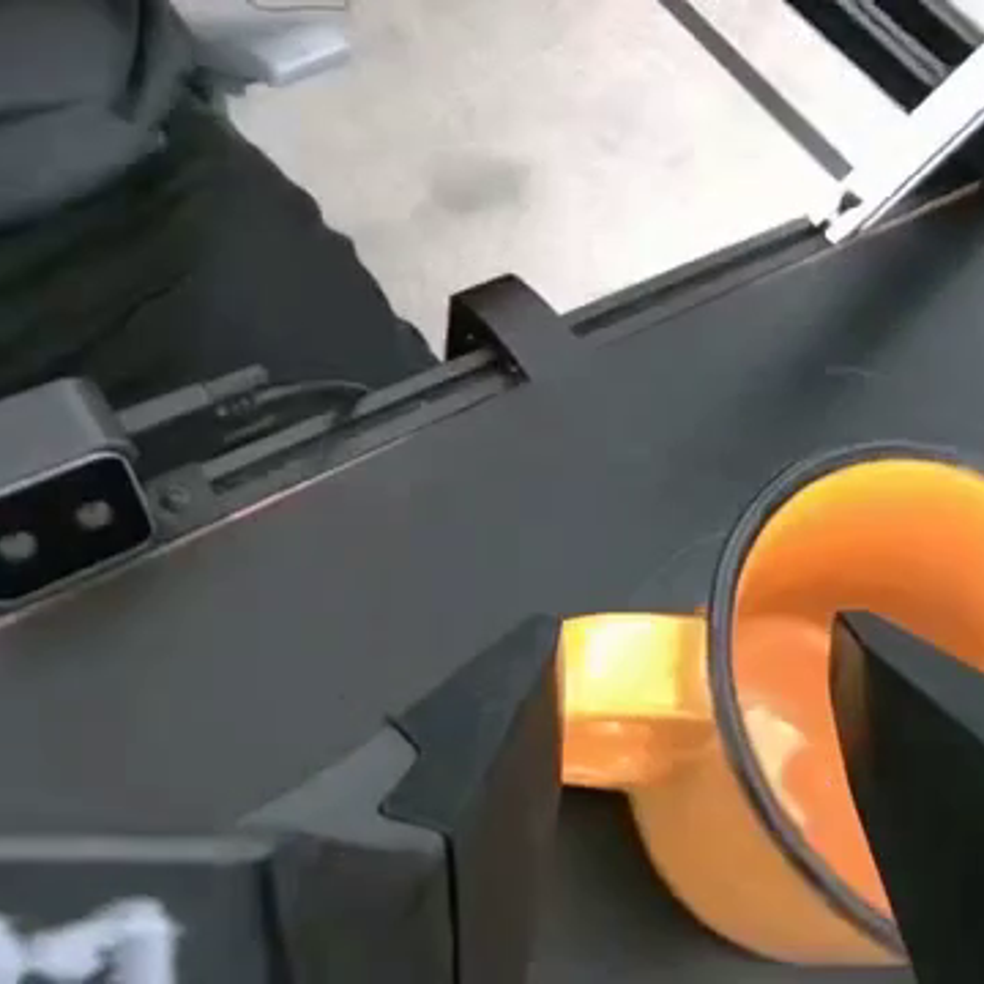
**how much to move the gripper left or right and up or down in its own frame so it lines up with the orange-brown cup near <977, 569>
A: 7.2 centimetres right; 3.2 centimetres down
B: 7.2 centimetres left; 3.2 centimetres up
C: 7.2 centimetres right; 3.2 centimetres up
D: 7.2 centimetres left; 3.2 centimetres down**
A

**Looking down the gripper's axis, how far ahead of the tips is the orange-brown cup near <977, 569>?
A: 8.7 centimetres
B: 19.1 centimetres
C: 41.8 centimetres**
A

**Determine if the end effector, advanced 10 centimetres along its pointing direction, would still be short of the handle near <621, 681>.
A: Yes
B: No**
B

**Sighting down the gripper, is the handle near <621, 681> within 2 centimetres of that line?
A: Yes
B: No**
B

